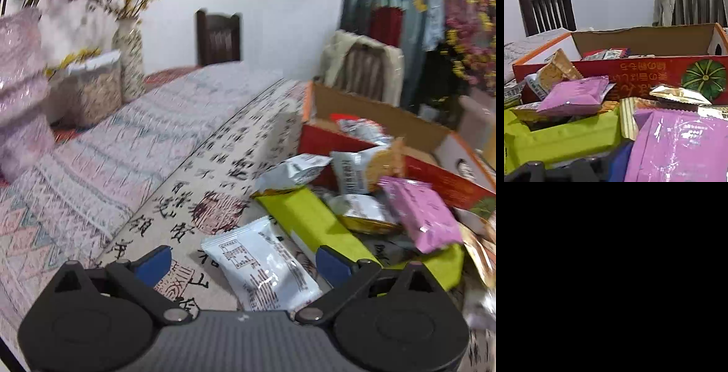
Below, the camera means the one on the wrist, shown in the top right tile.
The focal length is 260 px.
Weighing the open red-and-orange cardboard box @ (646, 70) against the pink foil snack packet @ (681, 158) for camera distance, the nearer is the pink foil snack packet.
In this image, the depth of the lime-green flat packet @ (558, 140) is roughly 25.6 cm.
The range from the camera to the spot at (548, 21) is 125.9 cm.
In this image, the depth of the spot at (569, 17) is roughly 140.9 cm.
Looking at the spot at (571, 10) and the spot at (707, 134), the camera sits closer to the spot at (707, 134).
